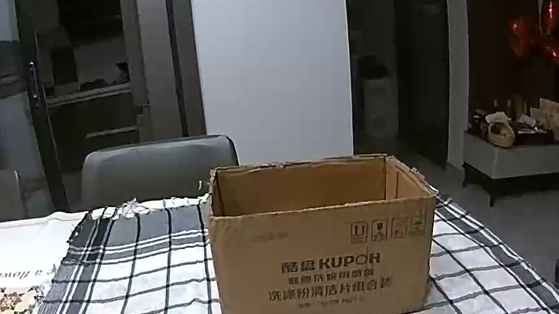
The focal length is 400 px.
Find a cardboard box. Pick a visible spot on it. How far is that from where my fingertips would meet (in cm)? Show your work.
Where the fingertips would meet: at (252, 312), depth ≈ 13.1 cm
Cardboard box: at (314, 242), depth ≈ 38.7 cm
Ahead = object depth − fingertip depth = 38.7 − 13.1 = 25.6 cm
Right of the fingertips ≈ 6.0 cm
Down from the fingertips ≈ -0.1 cm
Total distance = √(ahead² + right² + down²) = √(25.6² + 6.0² + (-0.1)²) = 26.3 cm
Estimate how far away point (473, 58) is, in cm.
221.8
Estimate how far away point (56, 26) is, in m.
3.188
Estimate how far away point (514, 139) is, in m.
2.018
